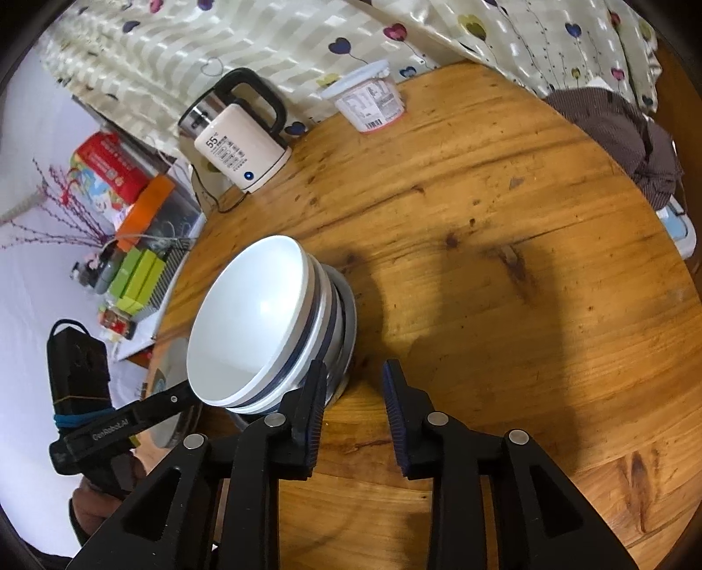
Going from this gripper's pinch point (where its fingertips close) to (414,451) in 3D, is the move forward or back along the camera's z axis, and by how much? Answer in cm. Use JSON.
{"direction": "back", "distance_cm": 6.1}

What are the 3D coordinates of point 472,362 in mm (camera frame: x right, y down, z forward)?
(68, 37, 137)

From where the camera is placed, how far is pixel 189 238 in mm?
691

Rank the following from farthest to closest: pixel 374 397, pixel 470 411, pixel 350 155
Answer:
pixel 350 155 > pixel 374 397 > pixel 470 411

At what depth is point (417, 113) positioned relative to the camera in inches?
12.35

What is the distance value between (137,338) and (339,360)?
0.831m

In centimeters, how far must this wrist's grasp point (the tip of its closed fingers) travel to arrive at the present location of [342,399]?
5.4

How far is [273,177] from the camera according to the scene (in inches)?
19.18

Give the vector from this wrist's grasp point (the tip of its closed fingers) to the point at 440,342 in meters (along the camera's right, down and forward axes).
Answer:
(0.053, -0.009, 0.024)

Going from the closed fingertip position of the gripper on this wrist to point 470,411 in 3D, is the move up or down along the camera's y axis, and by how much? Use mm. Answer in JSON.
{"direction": "down", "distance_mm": 24}

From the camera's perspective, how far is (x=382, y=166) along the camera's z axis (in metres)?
0.283

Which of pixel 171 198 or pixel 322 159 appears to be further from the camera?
pixel 171 198

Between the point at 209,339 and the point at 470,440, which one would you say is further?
the point at 209,339

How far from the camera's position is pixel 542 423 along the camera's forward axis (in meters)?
0.098

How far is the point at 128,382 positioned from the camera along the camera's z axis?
905 millimetres

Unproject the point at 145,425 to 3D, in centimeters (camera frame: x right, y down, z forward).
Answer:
(-13.6, 8.5, 12.5)

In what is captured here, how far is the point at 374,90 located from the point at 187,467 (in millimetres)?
411

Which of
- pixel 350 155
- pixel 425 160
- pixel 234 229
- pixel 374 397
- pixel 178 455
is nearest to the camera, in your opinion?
pixel 178 455

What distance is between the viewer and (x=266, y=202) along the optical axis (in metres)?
0.431

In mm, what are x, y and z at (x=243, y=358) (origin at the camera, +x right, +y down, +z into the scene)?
(-74, 43, 173)

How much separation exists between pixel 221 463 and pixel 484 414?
0.403 ft

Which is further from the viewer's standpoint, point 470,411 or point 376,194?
point 376,194

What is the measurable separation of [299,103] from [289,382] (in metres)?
0.600

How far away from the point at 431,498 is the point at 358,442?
0.058m

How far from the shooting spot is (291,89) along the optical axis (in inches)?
17.49

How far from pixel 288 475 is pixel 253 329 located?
0.430 ft

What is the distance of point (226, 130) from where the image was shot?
0.402 m
